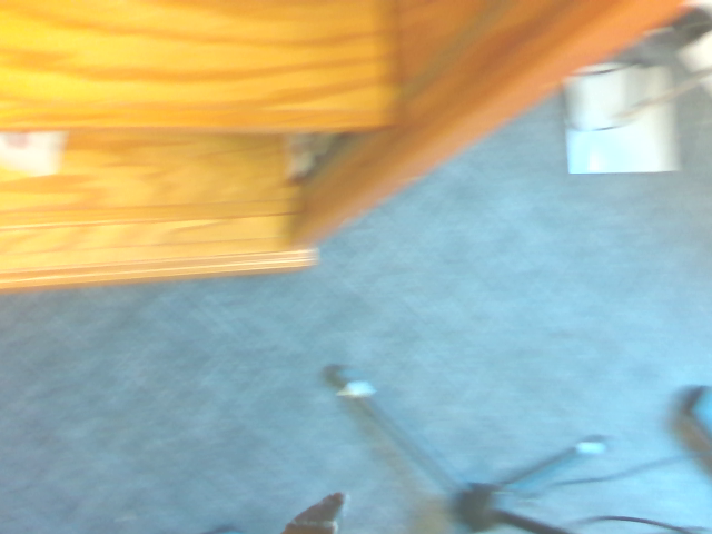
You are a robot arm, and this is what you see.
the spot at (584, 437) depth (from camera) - 1.32 metres
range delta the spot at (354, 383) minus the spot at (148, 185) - 0.19 metres
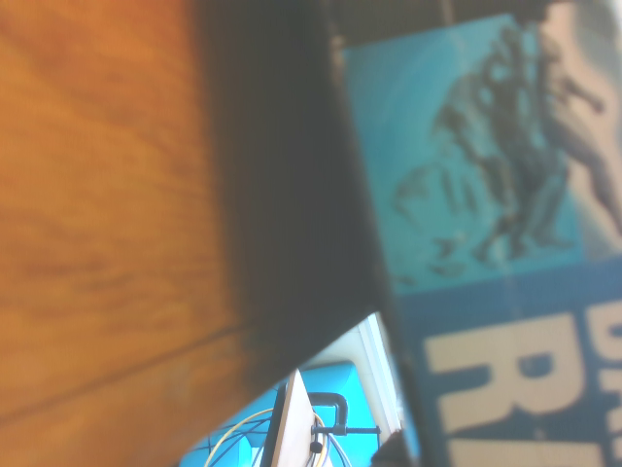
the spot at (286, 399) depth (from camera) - 1.07 metres
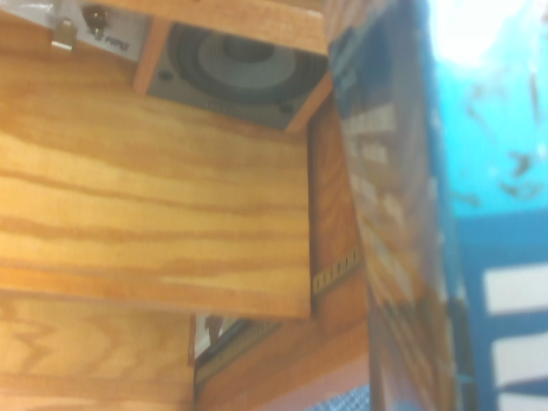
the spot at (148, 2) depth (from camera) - 0.22 metres
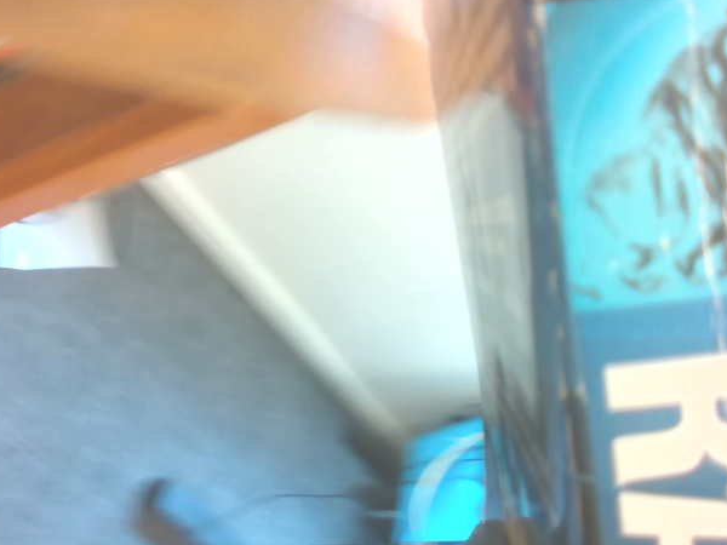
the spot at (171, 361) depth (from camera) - 1.50 metres
